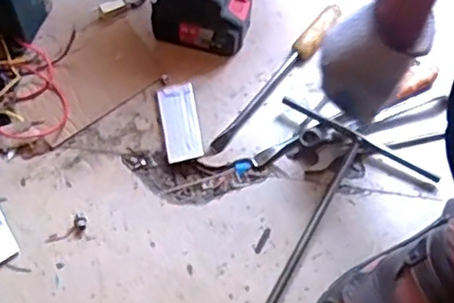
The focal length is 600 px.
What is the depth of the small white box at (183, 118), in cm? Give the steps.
Edges: (172, 85), (186, 160)
Real size parallel to the image plane ≈ 8.8 cm
Size in pixels = √((186 − 172)² + (160 − 85)²) = 76 px
Depth = focal length × real size ÷ size in pixels = 600 × 8.8 ÷ 76 = 69.5 cm
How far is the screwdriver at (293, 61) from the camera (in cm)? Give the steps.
Edges: (339, 7), (209, 155)
Real size parallel to the image plane ≈ 23.9 cm
Size in pixels = √((339 − 209)² + (155 − 7)²) = 197 px
Depth = focal length × real size ÷ size in pixels = 600 × 23.9 ÷ 197 = 72.8 cm
